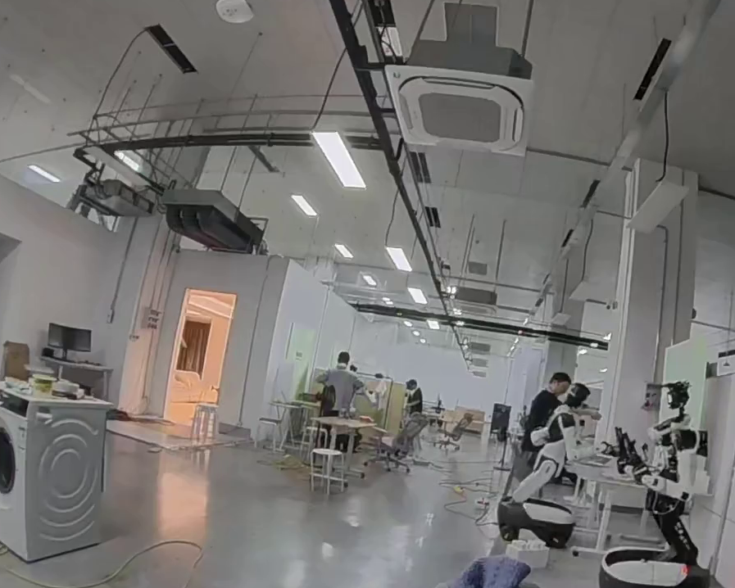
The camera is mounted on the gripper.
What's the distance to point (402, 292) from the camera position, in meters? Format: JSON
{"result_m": 7.918}
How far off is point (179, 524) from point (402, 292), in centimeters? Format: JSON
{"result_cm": 554.9}
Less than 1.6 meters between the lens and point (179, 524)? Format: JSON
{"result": false}
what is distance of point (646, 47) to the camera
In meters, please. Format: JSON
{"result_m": 4.069}
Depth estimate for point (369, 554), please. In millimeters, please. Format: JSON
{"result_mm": 3054}
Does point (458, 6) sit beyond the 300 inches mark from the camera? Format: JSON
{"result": false}
